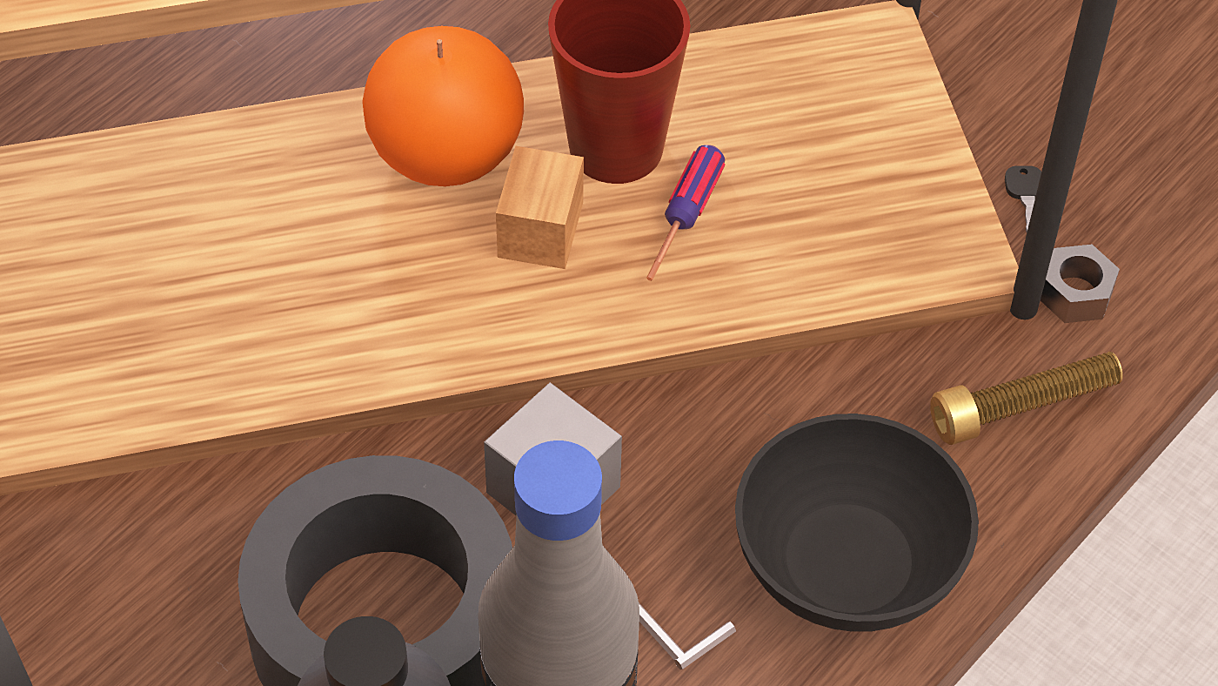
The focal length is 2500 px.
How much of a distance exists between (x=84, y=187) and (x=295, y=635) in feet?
0.95

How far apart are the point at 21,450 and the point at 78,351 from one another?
0.06 metres

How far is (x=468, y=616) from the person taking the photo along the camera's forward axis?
1029mm

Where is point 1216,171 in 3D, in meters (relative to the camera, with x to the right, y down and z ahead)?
(0.300, -0.085, 1.235)

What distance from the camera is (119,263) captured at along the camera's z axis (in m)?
1.18

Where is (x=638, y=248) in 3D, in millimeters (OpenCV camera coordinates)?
(14, -45, 1184)

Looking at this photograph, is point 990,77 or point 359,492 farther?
point 990,77

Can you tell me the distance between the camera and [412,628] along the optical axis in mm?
1080

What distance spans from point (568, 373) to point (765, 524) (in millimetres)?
118

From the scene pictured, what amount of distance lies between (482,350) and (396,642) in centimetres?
26.1

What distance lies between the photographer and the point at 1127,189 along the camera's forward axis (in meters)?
1.23

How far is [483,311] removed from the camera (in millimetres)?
1161

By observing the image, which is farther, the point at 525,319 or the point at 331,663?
the point at 525,319

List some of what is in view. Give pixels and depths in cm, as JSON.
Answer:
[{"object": "cup", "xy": [618, 104], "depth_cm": 114.7}, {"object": "block", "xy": [539, 207], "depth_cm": 115.4}]

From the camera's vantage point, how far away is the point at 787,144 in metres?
1.22

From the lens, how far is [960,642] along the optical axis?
3.541 ft

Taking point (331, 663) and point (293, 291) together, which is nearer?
point (331, 663)

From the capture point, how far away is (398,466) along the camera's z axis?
107.1cm
